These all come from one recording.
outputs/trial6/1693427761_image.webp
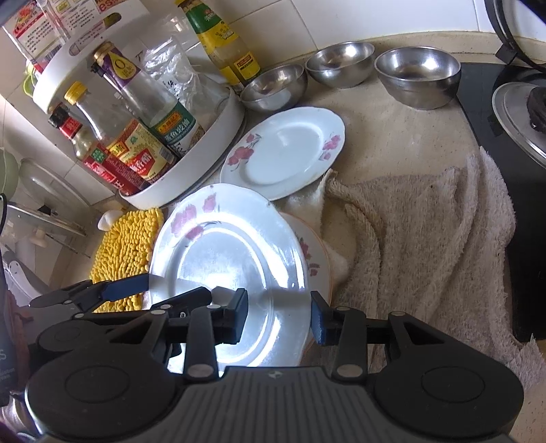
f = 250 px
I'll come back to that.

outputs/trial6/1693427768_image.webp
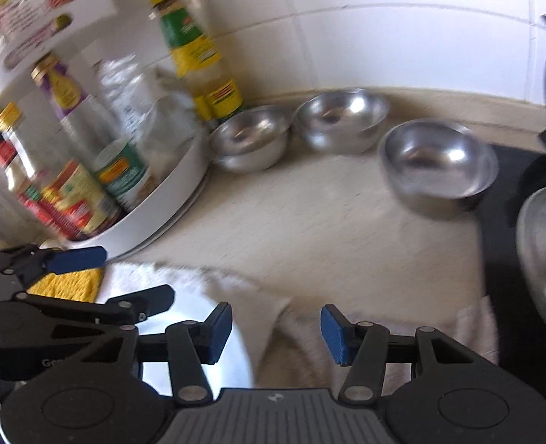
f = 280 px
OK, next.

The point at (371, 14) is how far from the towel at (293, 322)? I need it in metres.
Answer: 0.361
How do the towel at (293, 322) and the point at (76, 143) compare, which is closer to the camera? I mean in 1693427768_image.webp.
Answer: towel at (293, 322)
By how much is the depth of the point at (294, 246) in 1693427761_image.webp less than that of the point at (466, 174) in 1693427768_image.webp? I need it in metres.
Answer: 0.097
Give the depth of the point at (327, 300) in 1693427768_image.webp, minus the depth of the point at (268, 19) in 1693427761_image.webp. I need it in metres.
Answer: -0.115
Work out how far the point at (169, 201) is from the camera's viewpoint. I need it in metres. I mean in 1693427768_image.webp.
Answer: 0.335
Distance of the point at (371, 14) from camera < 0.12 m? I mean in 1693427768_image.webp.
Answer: no
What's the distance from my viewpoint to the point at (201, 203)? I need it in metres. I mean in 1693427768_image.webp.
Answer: 0.368
